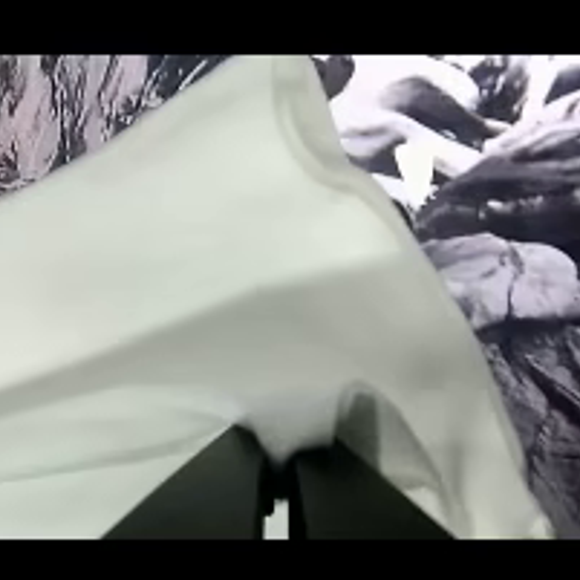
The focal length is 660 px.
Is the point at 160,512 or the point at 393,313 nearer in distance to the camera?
the point at 160,512

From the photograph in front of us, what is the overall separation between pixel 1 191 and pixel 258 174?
0.125m

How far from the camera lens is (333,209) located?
181 mm

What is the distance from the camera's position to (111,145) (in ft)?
0.718

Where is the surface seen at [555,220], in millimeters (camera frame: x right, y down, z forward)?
(66, -17, 169)

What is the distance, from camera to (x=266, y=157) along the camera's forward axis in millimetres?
185

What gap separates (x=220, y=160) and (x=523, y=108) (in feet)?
0.262

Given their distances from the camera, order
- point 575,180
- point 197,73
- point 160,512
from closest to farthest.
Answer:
point 160,512, point 575,180, point 197,73

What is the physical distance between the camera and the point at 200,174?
193 mm

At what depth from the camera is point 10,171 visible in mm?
250

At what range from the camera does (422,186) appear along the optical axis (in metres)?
0.181

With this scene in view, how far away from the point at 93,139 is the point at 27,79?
0.031 m

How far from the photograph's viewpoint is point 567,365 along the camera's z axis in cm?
18.3

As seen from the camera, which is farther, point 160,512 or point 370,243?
point 370,243

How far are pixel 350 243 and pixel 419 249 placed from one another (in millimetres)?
21

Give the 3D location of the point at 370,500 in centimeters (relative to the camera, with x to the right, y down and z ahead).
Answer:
(1.6, 4.2, 13.1)

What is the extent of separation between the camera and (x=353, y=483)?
5.51 inches

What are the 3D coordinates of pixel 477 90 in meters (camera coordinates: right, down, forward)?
(0.045, -0.048, 0.165)

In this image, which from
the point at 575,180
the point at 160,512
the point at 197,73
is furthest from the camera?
the point at 197,73

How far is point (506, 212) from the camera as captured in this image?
0.174 meters

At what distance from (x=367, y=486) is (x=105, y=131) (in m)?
0.148

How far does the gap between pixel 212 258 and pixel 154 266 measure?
22mm

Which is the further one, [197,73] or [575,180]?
[197,73]
